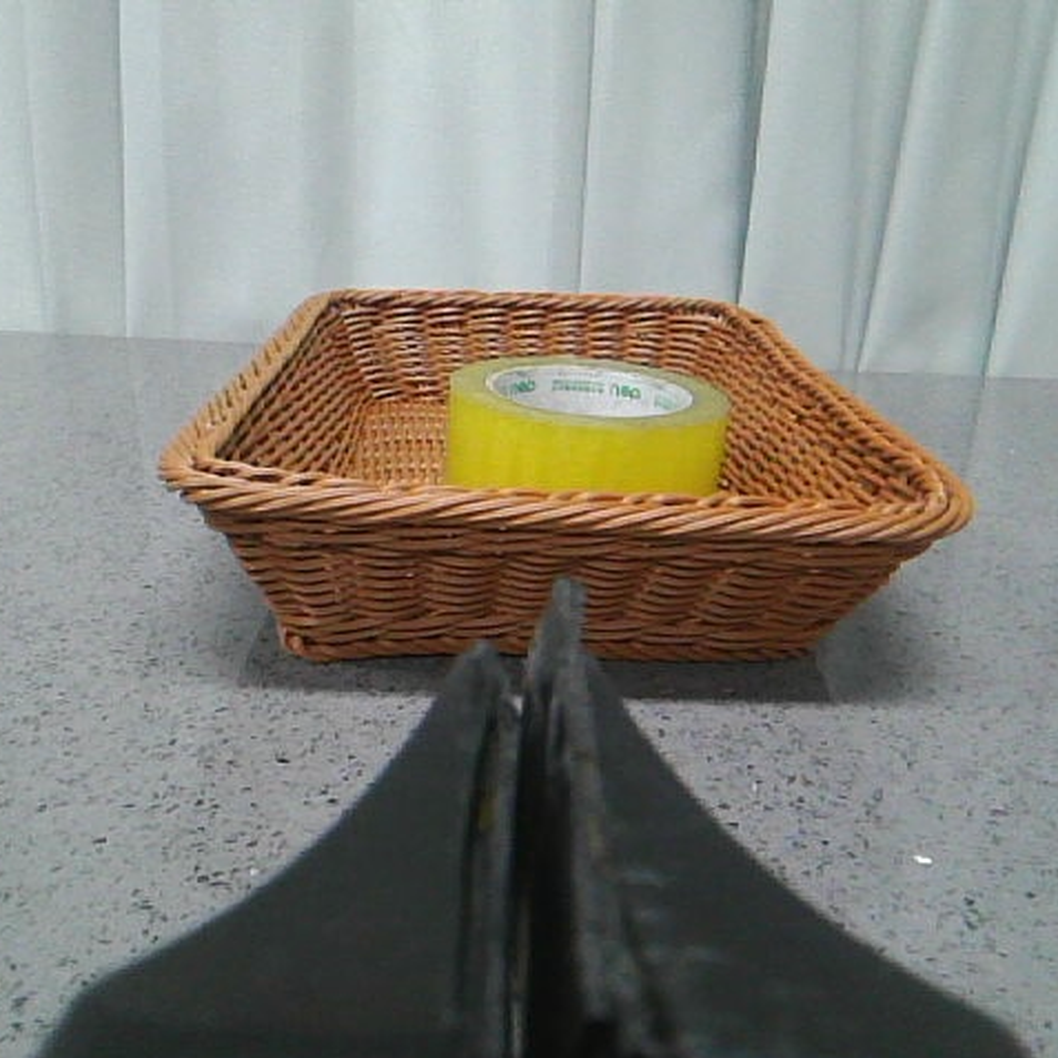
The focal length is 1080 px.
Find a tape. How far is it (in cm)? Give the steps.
Location: (537, 422)
Edge pixels: (449, 419), (724, 431)
Size in the image = √((724 − 449)² + (431 − 419)²) = 275 px
Physical size ≈ 10.3 cm
Depth = focal length × physical size / size in the image = 1080 × 10.3 / 275 = 40.5 cm
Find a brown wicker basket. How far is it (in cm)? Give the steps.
Location: (340, 564)
Edge pixels: (163, 475), (952, 475)
Size in the image = 952 − 163 = 789 px
Physical size ≈ 23.8 cm
Depth = focal length × physical size / size in the image = 1080 × 23.8 / 789 = 32.6 cm
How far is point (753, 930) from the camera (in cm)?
6.5
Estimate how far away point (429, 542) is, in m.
0.30
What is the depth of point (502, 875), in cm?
8.5
